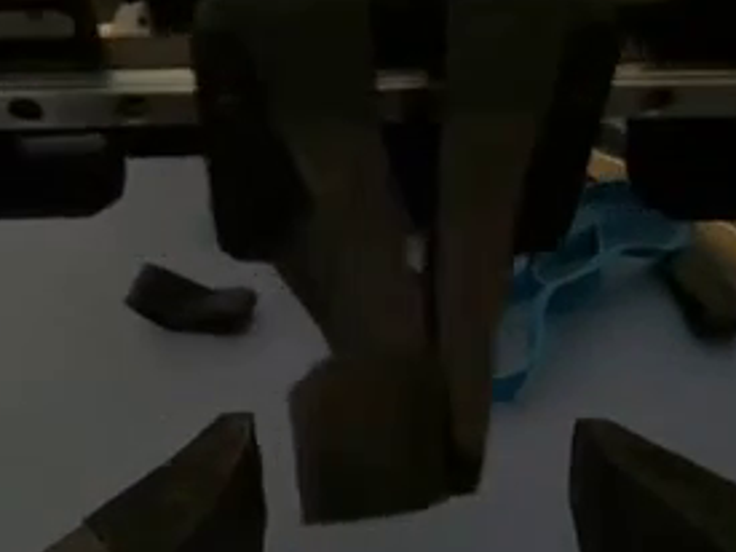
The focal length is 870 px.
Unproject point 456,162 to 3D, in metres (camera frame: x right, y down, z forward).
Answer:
(0.014, -0.018, 0.137)

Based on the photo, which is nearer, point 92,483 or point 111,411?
point 92,483

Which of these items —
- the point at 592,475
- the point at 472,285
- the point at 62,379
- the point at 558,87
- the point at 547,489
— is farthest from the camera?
the point at 62,379

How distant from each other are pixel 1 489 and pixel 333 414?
25.7 cm

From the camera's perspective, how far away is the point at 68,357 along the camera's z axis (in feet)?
1.258

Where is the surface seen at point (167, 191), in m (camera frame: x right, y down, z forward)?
(-0.114, -0.047, 0.489)

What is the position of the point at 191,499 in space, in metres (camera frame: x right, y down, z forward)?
(-0.017, 0.021, 0.080)

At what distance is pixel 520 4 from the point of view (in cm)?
14.1

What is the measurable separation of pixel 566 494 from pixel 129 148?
0.679 ft

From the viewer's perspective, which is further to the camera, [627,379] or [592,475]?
[627,379]

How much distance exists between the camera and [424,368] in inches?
4.71

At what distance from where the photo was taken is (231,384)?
1.197ft

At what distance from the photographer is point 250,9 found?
14.0cm

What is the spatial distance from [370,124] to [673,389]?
252mm

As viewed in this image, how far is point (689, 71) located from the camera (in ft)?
0.555

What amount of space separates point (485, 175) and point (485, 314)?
24mm

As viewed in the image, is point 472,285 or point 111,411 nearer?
point 472,285

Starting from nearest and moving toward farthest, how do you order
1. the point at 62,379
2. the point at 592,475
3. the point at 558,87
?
the point at 592,475 → the point at 558,87 → the point at 62,379

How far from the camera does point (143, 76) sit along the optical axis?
16.5cm

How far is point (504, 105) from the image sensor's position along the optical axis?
14.1cm

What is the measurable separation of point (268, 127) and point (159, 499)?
0.255 ft

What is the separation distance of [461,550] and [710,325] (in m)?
0.148

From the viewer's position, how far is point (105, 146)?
0.600 feet
